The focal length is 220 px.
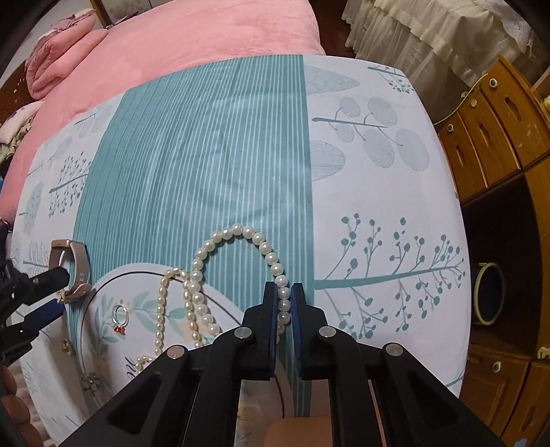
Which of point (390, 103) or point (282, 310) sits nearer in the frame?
point (282, 310)

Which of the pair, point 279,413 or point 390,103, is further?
point 390,103

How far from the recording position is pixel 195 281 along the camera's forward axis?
0.431 ft

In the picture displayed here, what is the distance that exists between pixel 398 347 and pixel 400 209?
0.11 metres

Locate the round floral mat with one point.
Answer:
(95, 333)

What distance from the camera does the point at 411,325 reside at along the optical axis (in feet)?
0.38

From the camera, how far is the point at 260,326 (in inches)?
3.31

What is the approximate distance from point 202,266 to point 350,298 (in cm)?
9.7

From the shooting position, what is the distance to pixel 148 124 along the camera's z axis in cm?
17.6

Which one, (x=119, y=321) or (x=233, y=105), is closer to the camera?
(x=119, y=321)

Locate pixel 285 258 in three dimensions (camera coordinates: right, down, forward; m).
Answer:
(0.007, 0.022, 0.134)

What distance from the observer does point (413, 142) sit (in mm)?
155

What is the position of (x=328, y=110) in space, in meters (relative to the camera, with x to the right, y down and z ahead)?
(0.045, -0.099, 0.166)

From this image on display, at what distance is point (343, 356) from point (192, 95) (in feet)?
0.79

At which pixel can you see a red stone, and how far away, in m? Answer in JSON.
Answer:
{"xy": [119, 318], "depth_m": 0.126}

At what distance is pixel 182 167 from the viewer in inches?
6.17

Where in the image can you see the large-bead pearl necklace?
[237,230]

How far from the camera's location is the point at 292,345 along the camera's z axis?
0.391 ft

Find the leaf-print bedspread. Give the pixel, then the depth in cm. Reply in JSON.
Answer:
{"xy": [360, 179], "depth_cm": 14.7}

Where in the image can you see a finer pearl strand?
[161,312]

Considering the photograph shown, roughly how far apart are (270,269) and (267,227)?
0.087 ft

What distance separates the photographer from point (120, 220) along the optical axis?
0.15m
